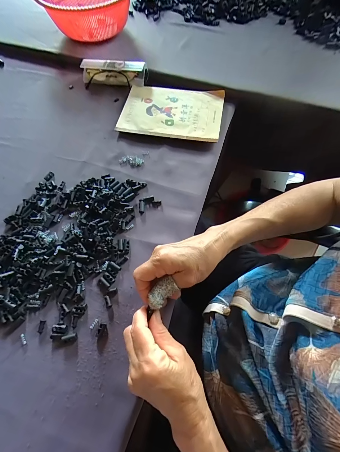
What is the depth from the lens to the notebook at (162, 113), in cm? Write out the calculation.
Opposite edges: (123, 106), (221, 117)
True span across the view: about 20.5 cm
Span in the image = sqrt((221 - 123)^2 + (117 - 106)^2) = 99 px
Focal length: about 220 px
Depth = focal length * true span / span in the image = 220 * 20.5 / 99 = 45.6 cm
